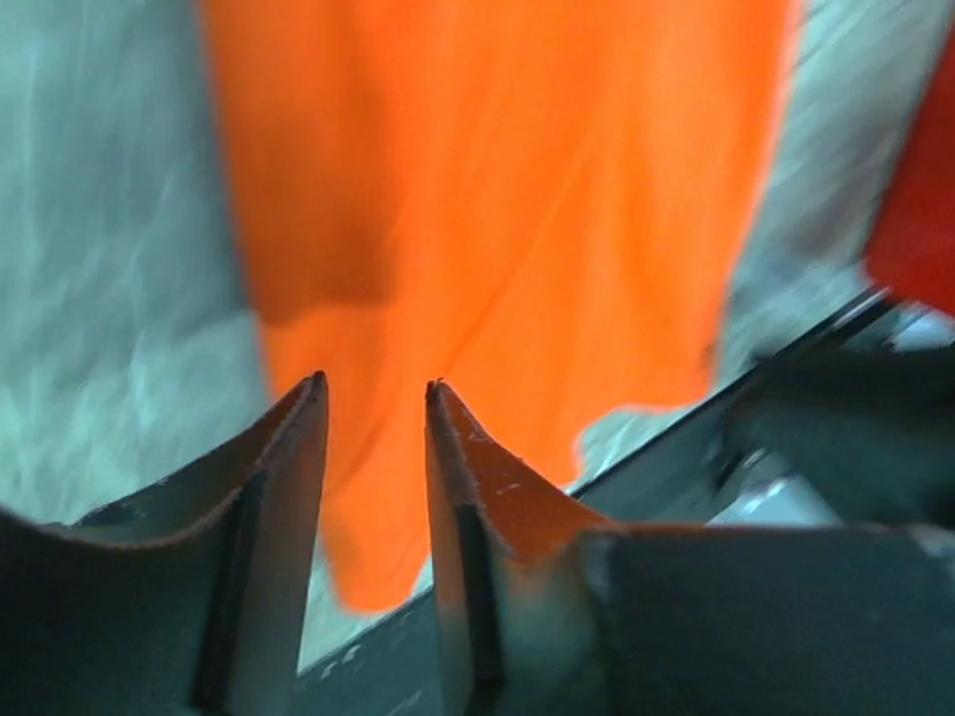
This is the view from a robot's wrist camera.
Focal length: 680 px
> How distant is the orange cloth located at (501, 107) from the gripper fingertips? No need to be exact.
9 centimeters.
